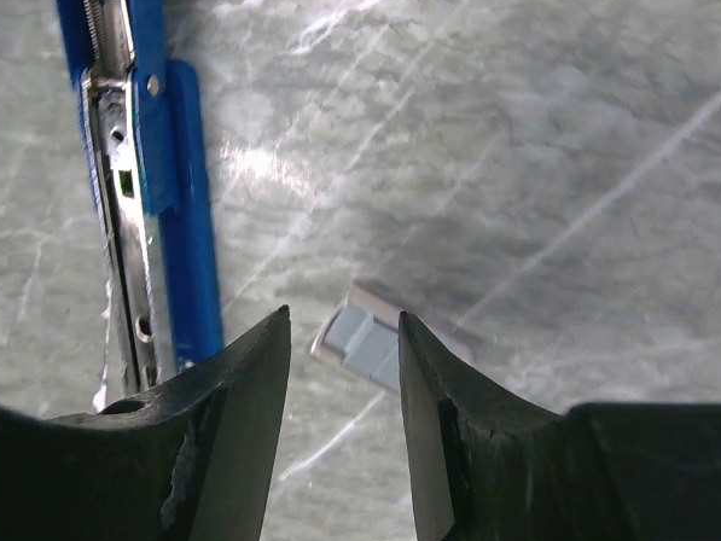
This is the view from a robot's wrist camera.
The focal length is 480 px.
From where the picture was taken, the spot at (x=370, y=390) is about twenty-one centimetres away.
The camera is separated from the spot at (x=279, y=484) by twenty-five centimetres.
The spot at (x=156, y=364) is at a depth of eighteen centimetres.
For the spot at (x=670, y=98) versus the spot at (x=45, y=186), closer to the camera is the spot at (x=670, y=98).
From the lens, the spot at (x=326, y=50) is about fifteen centimetres away.
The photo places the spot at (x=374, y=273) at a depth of nineteen centimetres.
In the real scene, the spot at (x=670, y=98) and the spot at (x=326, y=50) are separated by eleven centimetres, point to point.
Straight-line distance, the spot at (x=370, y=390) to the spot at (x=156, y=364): nine centimetres.
